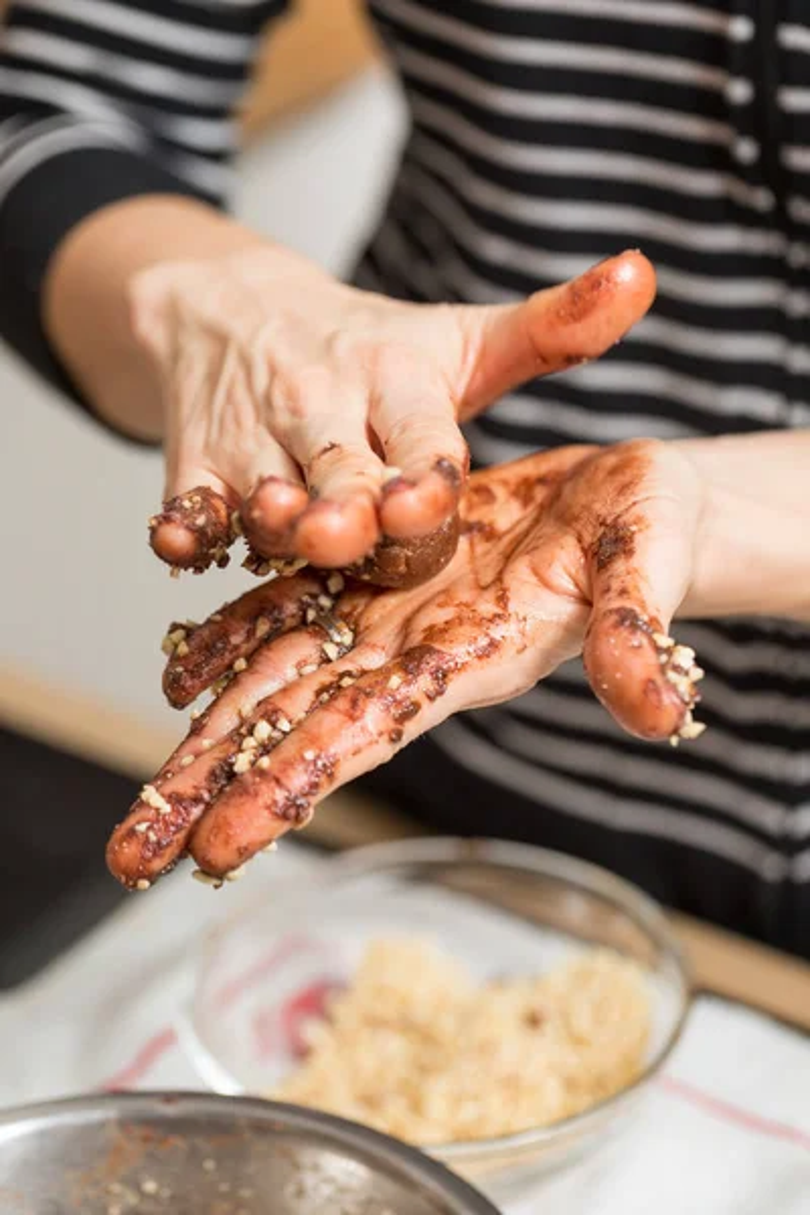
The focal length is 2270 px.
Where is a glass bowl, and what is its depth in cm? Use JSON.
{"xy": [468, 928], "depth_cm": 75.9}
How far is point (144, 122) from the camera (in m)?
0.830
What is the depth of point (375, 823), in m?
0.845
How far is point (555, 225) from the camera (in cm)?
76.3
